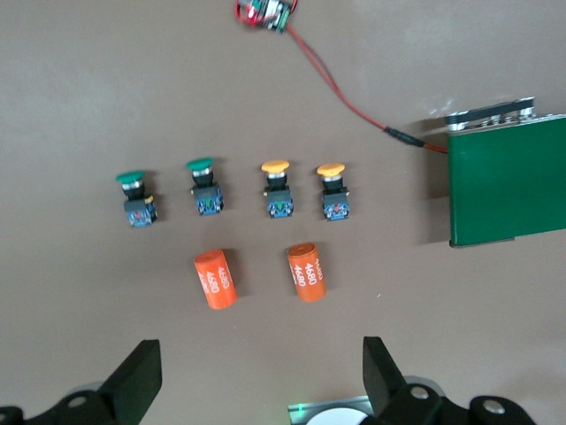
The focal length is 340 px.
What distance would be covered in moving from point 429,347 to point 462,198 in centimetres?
29.7

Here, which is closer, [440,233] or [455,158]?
[455,158]

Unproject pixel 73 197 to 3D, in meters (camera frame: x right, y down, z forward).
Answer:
(-0.321, -0.029, 0.515)

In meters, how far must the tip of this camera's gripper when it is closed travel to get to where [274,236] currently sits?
0.373

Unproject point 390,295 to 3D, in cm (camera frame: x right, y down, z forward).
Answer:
(17.3, 13.1, 56.6)

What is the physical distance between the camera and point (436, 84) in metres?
0.464

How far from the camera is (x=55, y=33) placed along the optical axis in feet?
1.457

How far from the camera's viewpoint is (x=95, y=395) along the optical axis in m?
0.106

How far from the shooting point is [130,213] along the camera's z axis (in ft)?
1.615

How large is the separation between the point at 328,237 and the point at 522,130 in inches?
11.34

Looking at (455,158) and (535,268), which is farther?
(535,268)

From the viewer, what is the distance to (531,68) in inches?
18.00

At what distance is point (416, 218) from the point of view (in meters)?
0.524

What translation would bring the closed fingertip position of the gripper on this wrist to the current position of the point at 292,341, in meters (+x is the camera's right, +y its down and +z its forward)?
(0.021, 0.155, 0.430)

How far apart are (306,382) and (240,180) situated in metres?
0.388

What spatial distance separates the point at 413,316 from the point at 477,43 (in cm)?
41.9

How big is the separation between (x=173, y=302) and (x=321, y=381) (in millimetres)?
301

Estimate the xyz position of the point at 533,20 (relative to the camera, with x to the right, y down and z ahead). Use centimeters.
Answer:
(31.9, -25.2, 43.9)

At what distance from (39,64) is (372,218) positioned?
20.17 inches

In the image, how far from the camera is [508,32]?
0.443 m

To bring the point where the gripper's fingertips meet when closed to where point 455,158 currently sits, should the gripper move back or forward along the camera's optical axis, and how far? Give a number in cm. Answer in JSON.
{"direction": "forward", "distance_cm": 26.4}

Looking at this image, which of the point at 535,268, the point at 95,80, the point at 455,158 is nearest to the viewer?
the point at 455,158

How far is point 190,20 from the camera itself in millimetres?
440

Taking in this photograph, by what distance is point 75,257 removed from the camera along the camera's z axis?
1.790 ft

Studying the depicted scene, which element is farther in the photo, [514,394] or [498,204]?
[514,394]

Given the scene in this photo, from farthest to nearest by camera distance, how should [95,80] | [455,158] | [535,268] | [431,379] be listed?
[431,379] > [535,268] > [95,80] > [455,158]

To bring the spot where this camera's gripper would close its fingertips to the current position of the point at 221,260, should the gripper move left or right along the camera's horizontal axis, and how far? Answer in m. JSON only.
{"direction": "left", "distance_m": 0.086}
